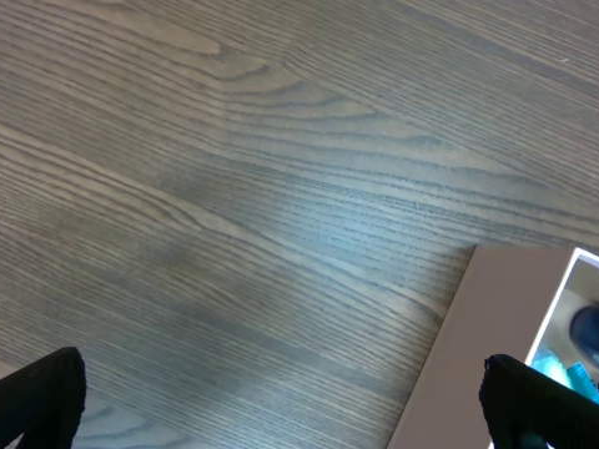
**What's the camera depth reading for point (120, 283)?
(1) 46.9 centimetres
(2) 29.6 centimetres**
(2)

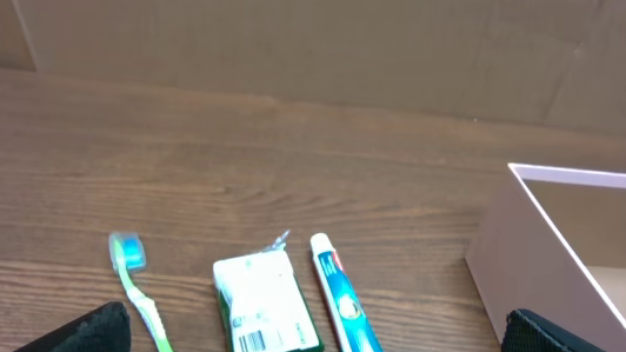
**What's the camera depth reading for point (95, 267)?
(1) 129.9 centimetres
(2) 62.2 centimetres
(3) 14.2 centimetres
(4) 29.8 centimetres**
(4)

